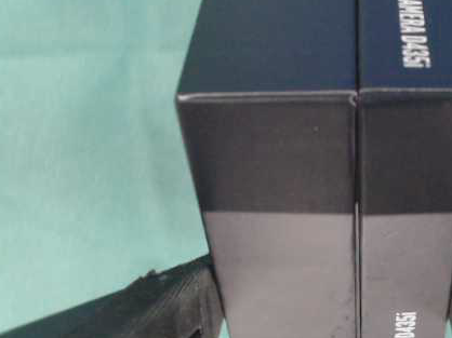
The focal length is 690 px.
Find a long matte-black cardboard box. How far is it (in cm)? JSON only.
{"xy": [266, 96], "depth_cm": 11.5}
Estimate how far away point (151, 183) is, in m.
0.260
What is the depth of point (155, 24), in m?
0.229
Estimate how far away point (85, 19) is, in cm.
22.6
